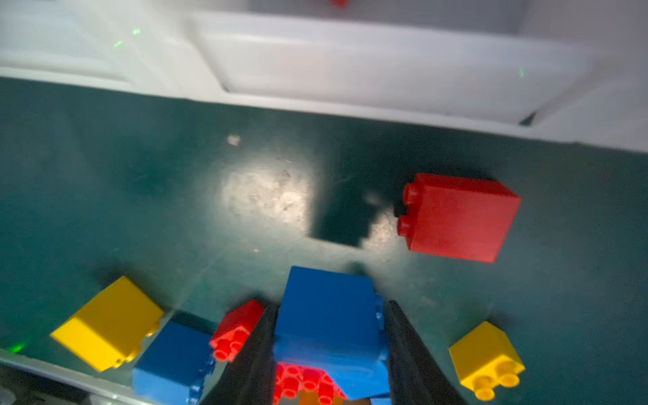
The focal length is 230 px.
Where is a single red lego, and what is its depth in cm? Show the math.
Location: (459, 217)
Endpoints: (451, 258), (462, 177)
Size in pixels = √((462 - 451)² + (258 - 177)²) = 82 px
Real size ≈ 3.6 cm
Distance = focal length × real size / size in pixels = 230 × 3.6 / 82 = 10.1 cm
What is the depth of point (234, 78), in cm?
7.1
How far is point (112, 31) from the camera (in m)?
0.062
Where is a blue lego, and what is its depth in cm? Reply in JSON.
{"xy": [330, 326], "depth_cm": 8.4}
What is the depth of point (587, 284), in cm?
12.3
